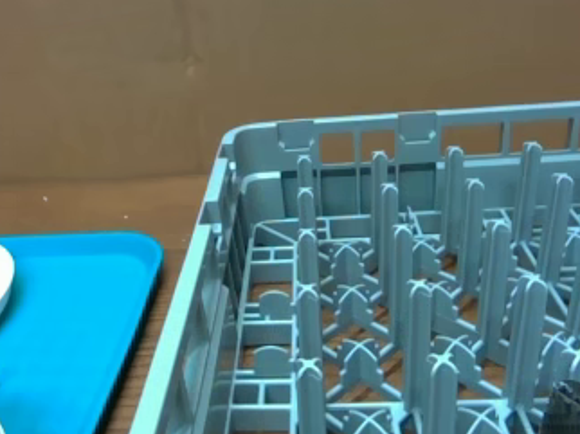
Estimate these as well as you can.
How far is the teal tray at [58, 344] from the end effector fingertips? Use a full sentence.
The distance separating the teal tray at [58, 344] from the fingertips is 34.5 cm.
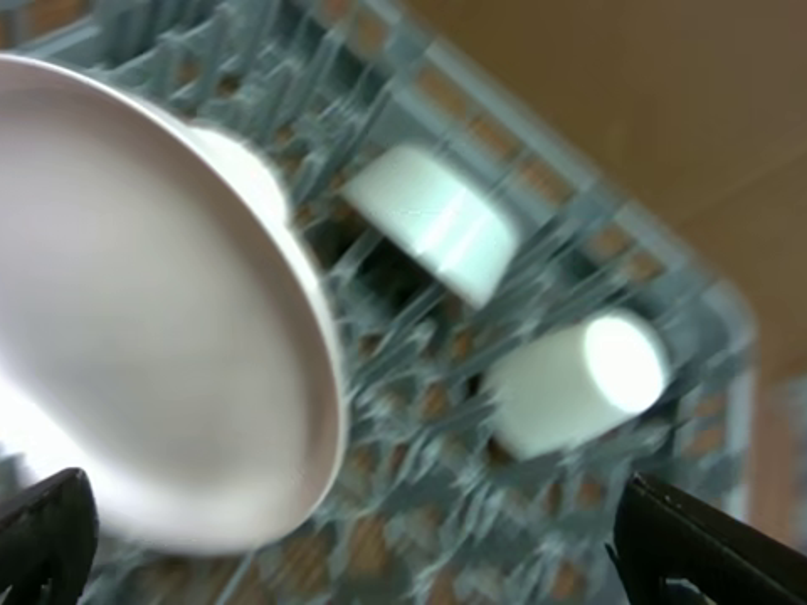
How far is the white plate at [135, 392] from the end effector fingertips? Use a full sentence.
The distance separating the white plate at [135, 392] from the fingertips is 14.5 cm.
